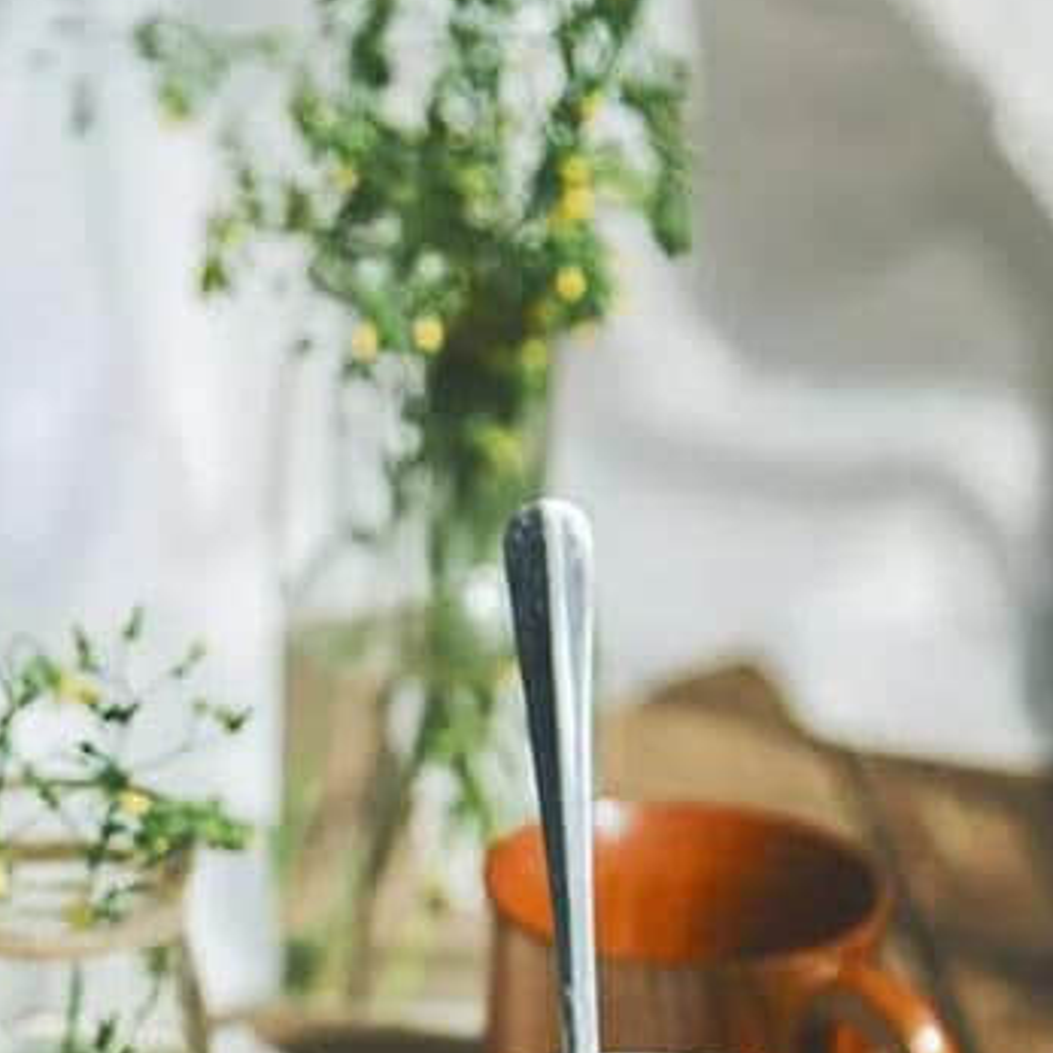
> Sanity check: how long is the glass vase seen at x=402, y=711 really? (in meters) Answer in JSON.
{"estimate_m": 0.145}
> Estimate the true distance between the orange ceramic mug seen at x=729, y=963 and the metal spoon seen at x=568, y=802. (in meters) Answer in JSON.
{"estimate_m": 0.139}
